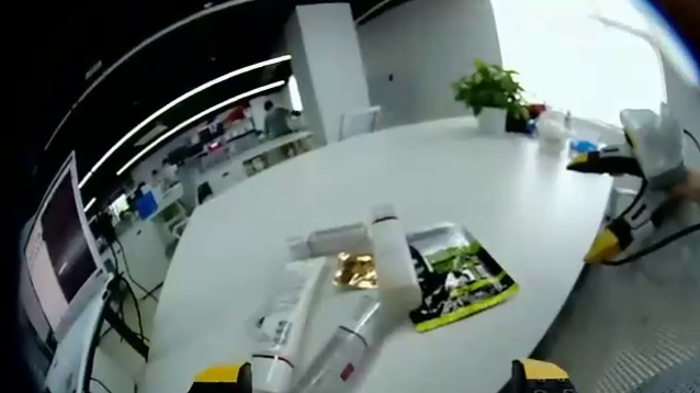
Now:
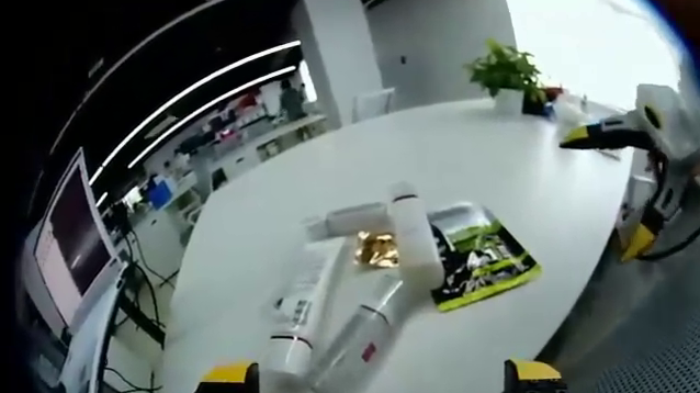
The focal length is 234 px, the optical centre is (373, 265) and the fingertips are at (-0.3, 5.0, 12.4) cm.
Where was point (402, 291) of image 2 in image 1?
[380, 312]
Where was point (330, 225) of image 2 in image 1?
[312, 245]
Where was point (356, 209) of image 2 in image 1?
[337, 230]
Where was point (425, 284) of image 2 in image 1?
[402, 305]
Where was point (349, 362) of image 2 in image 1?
[328, 382]
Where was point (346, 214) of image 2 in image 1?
[327, 235]
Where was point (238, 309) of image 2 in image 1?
[221, 325]
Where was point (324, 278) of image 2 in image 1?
[305, 298]
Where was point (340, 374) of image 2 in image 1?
out of view
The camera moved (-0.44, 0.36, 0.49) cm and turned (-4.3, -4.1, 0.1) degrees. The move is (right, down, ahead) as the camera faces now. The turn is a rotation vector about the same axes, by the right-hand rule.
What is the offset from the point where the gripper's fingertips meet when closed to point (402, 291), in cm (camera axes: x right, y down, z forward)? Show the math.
In image 1: (380, 312)
Lens distortion: small
Corrected for the turn = (380, 312) rotated by (4.3, 4.1, -0.1) degrees = (397, 294)
Shift in x = 397 - 402 = -5 px, too small to triangulate
Estimated depth ~ 20.6 cm
Right of the camera = (x - centre x) * depth / focal length = (402 - 373) * 20.6 / 234 = 2.6 cm
Down from the camera = (y - centre y) * depth / focal length = (291 - 265) * 20.6 / 234 = 2.3 cm
Offset = (right, down, depth) - fingertips = (2.6, 2.3, 20.6) - (-0.3, 5.0, 12.4) = (2.9, -2.7, 8.2) cm
If I closed now, would that point be between the fingertips? no
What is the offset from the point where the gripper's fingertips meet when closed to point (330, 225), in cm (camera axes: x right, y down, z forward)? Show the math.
In image 1: (312, 245)
Lens distortion: small
Corrected for the turn = (312, 245) rotated by (4.3, 4.1, -0.1) degrees = (329, 228)
Shift in y = 228 - 225 = 3 px, too small to triangulate
Estimated depth ~ 31.8 cm
Right of the camera ~ -6.0 cm
Down from the camera ~ -5.5 cm
Offset = (right, down, depth) - fingertips = (-6.0, -5.5, 31.8) - (-0.3, 5.0, 12.4) = (-5.7, -10.5, 19.4) cm
If I closed now, would that point be between the fingertips? no
